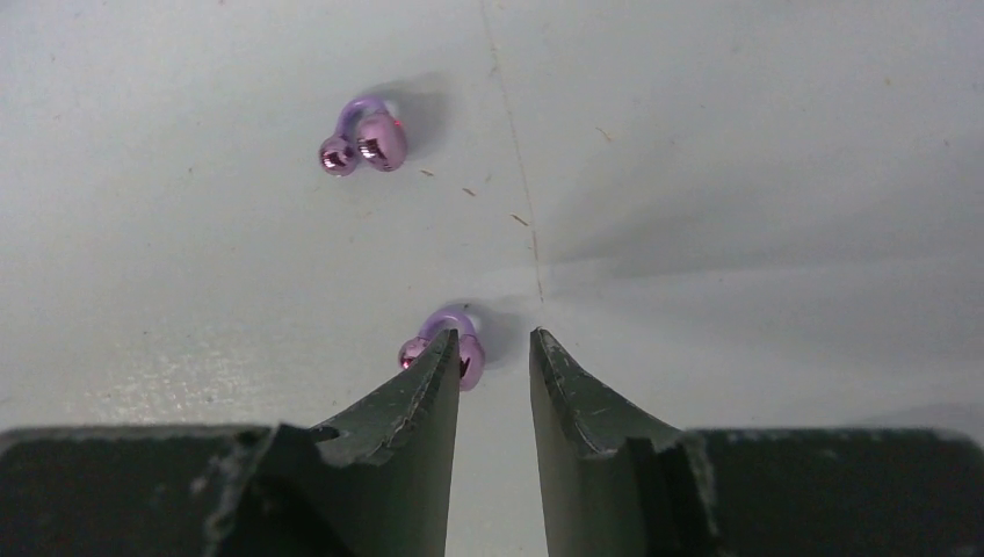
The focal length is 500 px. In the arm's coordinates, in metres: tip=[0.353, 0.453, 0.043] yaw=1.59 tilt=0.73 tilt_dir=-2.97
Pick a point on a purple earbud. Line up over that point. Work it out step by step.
Purple earbud: at (367, 122)
Going straight down, the gripper lands at: (503, 319)
Gap right in the picture ≈ -0.040 m
Gap up in the picture ≈ 0.064 m
Picture right, in the arm's axes = (cos(yaw), sin(yaw)) = (cos(1.59), sin(1.59)) = (-0.019, 1.000)
Picture up, in the arm's axes = (-sin(yaw), cos(yaw)) = (-1.000, -0.019)
Move = gap right · picture right + gap up · picture up = -0.040 · (-0.019, 1.000) + 0.064 · (-1.000, -0.019) = (-0.063, -0.041) m
New position = tip + move = (0.353, 0.453) + (-0.063, -0.041) = (0.290, 0.412) m
Length of the move = √((-0.063)² + (-0.041)²) = 0.075 m
Lined up to begin with (within 0.02 m)? 0.075 ≥ 0.02, so no
